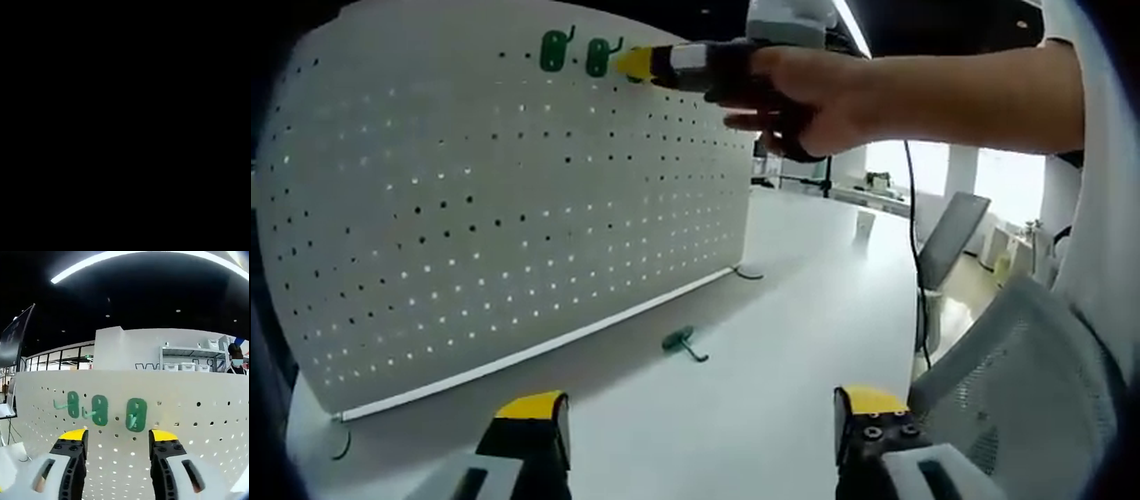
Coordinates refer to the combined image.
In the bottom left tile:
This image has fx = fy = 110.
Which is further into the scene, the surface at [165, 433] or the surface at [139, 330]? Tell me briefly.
Probably the surface at [139, 330].
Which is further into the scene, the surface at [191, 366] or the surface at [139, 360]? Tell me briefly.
Probably the surface at [139, 360].
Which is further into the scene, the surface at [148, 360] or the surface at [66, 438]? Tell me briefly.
Probably the surface at [148, 360].
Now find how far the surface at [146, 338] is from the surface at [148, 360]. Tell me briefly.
About 55 cm apart.
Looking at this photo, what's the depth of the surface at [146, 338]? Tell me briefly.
262 cm or so.
